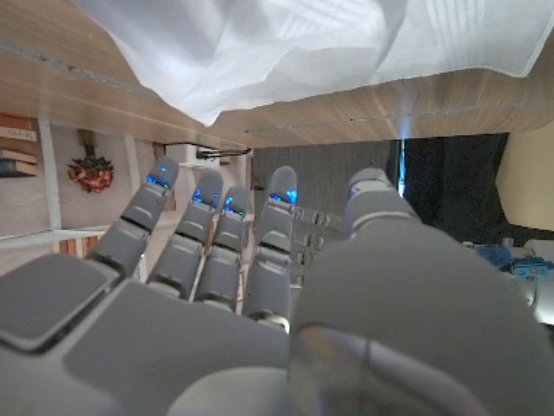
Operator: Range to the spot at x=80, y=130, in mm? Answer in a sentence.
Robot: The spot at x=80, y=130 appears at a camera distance of 566 mm.
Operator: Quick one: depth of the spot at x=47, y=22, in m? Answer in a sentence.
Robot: The z-distance from the camera to the spot at x=47, y=22 is 0.218 m.
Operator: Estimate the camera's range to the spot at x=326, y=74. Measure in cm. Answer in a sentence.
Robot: The depth of the spot at x=326, y=74 is 33.3 cm.
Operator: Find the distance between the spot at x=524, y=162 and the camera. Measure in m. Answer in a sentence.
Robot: The spot at x=524, y=162 lies at roughly 1.612 m from the camera.
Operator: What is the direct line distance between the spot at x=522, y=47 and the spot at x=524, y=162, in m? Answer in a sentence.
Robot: As the crow flies, the spot at x=522, y=47 to the spot at x=524, y=162 is 1.599 m.
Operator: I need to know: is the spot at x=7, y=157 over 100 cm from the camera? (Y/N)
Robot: N.
